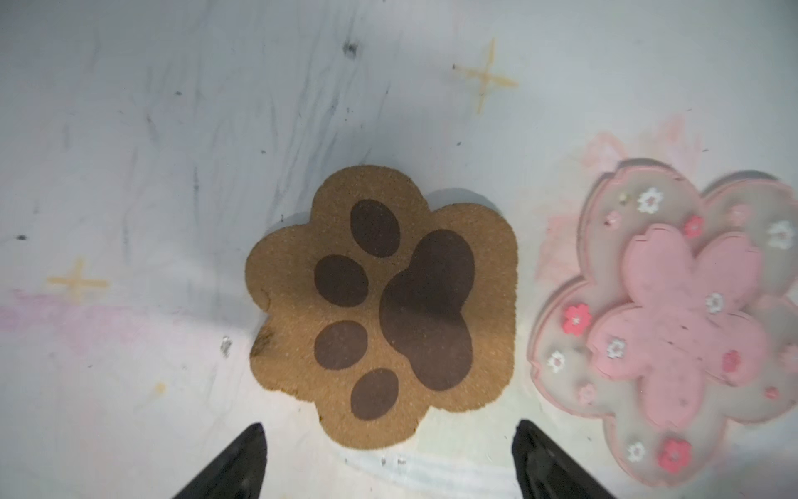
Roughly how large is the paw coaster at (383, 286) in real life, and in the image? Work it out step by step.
Real size: about 12.2 cm
Edges: (376, 447), (383, 167)
Apparent size = sqrt((383 - 376)^2 + (447 - 167)^2) = 280 px
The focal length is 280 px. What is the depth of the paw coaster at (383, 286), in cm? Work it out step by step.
Distance from the camera = focal length * real size / apparent size = 280 * 12.2 / 280 = 12.2 cm
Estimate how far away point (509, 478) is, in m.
0.144
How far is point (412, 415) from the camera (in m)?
0.135
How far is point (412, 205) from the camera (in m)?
0.127
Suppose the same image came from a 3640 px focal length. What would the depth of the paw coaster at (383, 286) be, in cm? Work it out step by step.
Distance from the camera = focal length * real size / apparent size = 3640 * 12.2 / 280 = 158.6 cm
